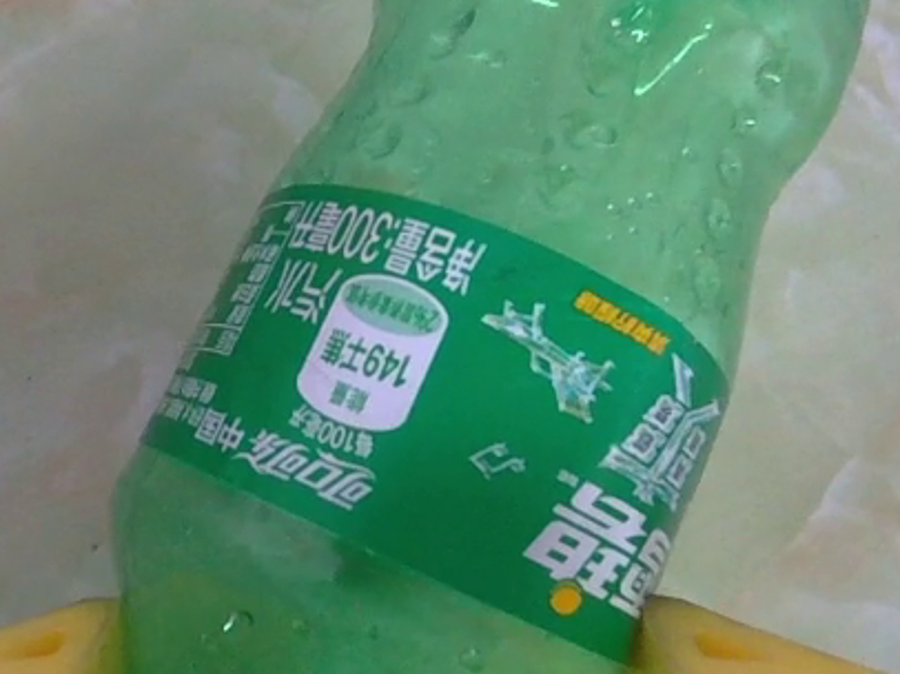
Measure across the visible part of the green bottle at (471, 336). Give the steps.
Real span ≈ 5.3 cm
Edges: (239, 252), (717, 425)
Apparent span = sqrt((717 - 239)^2 + (425 - 252)^2) = 508 px
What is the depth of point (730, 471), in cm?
14.9
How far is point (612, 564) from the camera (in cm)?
8.0
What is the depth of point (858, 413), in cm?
15.8
